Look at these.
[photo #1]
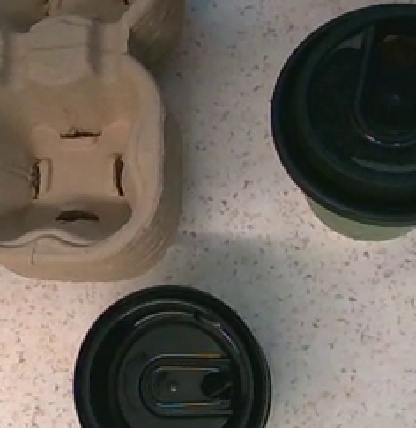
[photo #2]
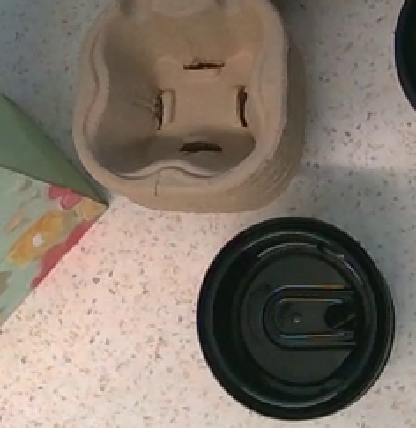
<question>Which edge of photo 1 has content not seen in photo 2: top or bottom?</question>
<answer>top</answer>
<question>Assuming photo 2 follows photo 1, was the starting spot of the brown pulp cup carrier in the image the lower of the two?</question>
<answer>yes</answer>
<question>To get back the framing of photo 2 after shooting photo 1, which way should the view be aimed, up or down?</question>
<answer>down</answer>
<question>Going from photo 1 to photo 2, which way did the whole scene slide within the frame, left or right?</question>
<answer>right</answer>
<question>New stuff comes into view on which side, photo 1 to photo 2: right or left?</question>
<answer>left</answer>
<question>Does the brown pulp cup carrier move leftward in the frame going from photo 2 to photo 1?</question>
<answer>yes</answer>
